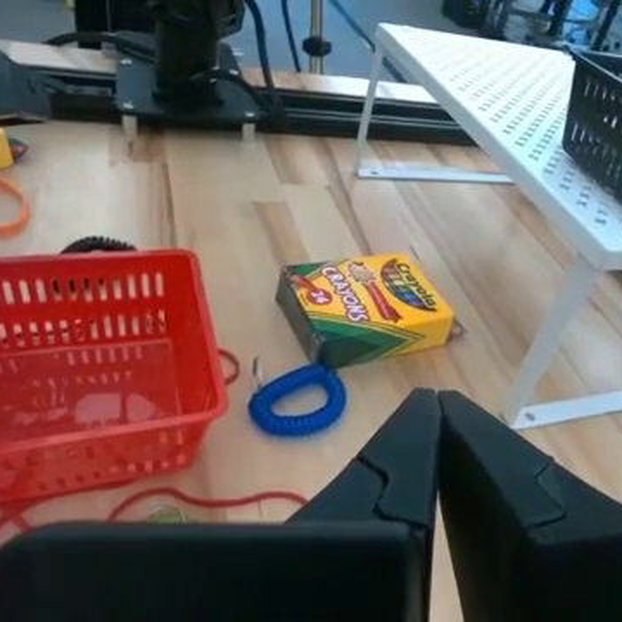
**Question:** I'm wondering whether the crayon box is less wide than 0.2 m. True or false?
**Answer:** true

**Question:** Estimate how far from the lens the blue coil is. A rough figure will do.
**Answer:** Roughly 0.32 m.

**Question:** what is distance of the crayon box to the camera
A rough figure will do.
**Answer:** Depth: 0.36 m.

